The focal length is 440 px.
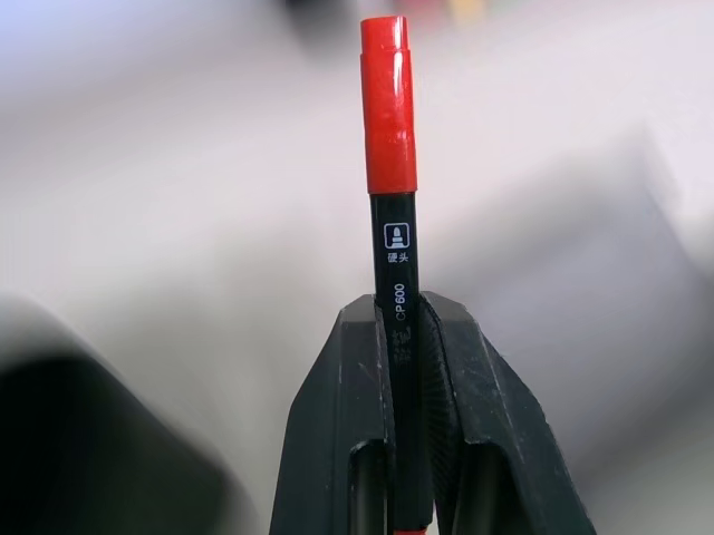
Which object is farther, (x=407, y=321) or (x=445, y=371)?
(x=407, y=321)

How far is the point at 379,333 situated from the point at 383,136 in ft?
0.133

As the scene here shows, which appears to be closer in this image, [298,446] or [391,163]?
[298,446]

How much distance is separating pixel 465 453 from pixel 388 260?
0.140ft

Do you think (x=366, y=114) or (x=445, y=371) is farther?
(x=366, y=114)

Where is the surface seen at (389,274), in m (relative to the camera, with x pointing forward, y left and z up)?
(0.091, -0.006, -0.001)

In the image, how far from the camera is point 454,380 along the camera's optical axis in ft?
0.215

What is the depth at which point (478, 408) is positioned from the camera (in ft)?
0.203

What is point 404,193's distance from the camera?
0.090 meters

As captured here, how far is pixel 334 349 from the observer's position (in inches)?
2.98

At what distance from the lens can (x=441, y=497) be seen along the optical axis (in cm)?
6.7

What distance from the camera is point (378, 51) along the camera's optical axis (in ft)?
0.291

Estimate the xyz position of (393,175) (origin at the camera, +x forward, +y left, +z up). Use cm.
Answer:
(9.0, -0.7, 2.0)

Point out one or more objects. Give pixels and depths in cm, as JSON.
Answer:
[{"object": "red-capped marker", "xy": [391, 144], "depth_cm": 9.0}]

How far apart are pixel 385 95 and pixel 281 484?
2.86 inches

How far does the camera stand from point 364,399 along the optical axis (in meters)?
0.063

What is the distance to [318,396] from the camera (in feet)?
0.217
